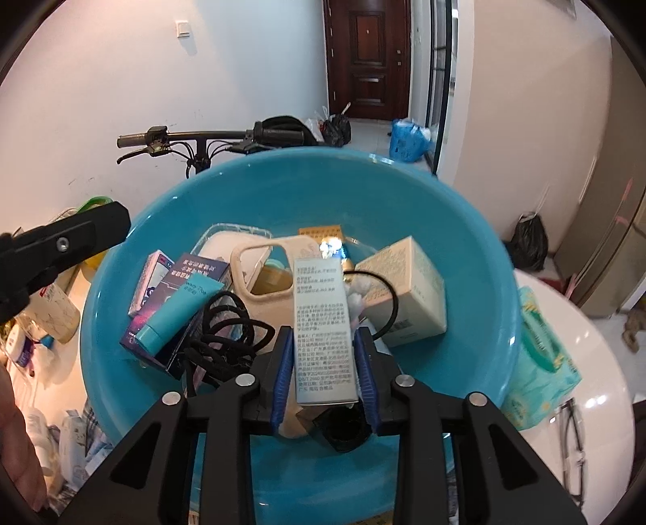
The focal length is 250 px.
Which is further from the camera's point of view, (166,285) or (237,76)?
(237,76)

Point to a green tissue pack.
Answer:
[541,355]

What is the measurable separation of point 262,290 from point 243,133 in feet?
1.599

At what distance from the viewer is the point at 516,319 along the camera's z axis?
112 millimetres

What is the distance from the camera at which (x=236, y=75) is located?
1072 mm

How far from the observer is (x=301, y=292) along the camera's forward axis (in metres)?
0.122

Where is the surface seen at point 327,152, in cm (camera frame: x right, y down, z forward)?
(0.7, -13.9, 27.3)

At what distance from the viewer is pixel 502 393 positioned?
0.287 feet

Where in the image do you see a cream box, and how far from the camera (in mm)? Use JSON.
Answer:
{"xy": [412, 291], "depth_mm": 150}

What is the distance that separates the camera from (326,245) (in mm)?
268

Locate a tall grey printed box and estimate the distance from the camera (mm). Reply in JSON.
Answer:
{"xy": [323, 291], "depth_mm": 120}

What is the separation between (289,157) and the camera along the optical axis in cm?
27.9

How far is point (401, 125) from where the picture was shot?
2.001 m

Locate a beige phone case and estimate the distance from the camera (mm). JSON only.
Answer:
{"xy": [263, 275], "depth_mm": 180}

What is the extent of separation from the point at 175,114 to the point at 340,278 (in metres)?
1.141

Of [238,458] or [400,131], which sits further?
[400,131]

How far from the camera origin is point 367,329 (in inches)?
4.25

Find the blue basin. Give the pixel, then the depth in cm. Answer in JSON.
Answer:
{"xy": [283, 162], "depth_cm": 28.1}

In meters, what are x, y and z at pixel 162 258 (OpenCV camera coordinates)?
(-0.156, -0.011, 0.207)

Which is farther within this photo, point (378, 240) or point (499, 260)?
point (378, 240)

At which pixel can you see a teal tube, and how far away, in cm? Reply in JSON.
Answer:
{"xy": [178, 315], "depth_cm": 13.5}

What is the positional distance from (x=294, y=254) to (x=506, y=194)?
1442 millimetres

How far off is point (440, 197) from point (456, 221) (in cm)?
3.1
